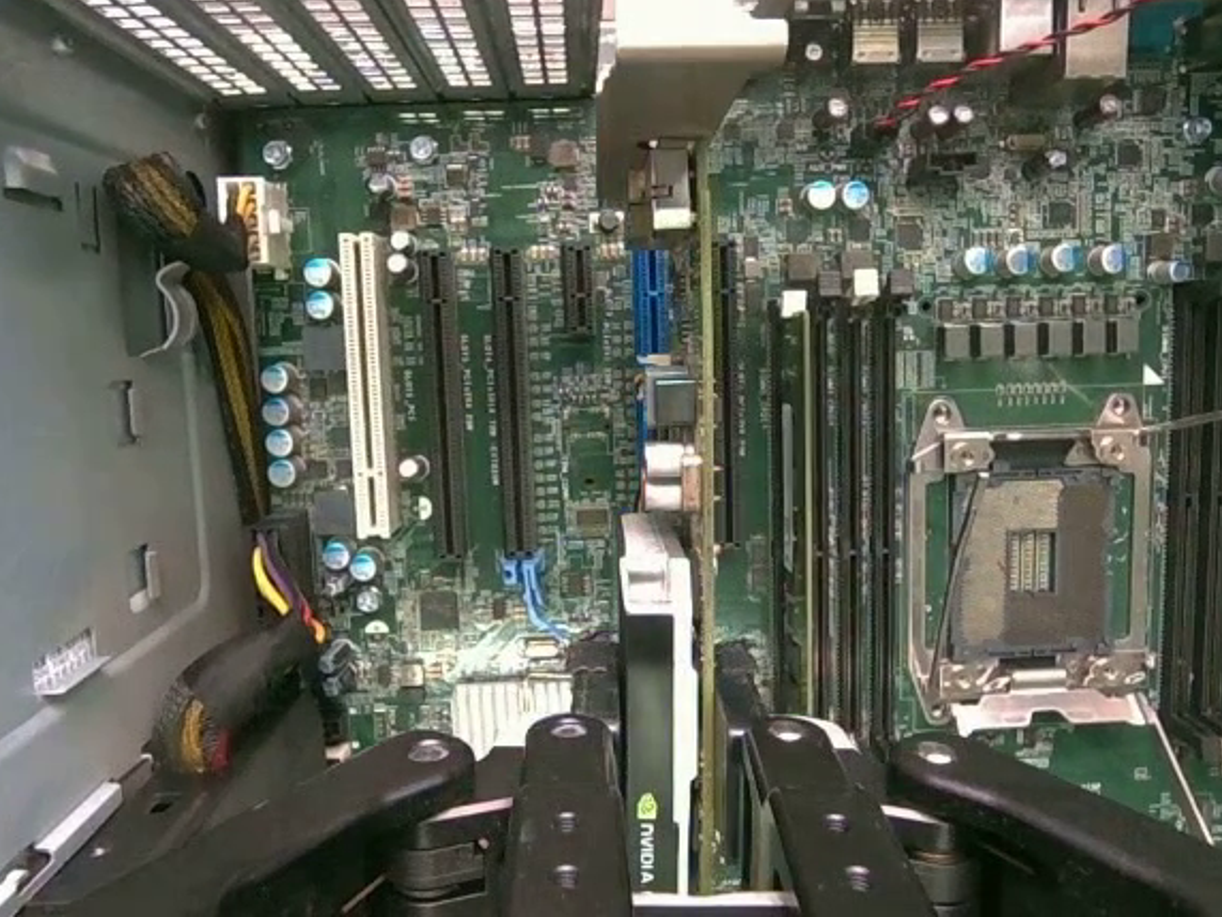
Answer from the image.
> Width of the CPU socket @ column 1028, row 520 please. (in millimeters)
Around 77 millimeters, I'd say.
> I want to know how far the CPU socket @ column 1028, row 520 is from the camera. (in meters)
I'd say 0.256 meters.
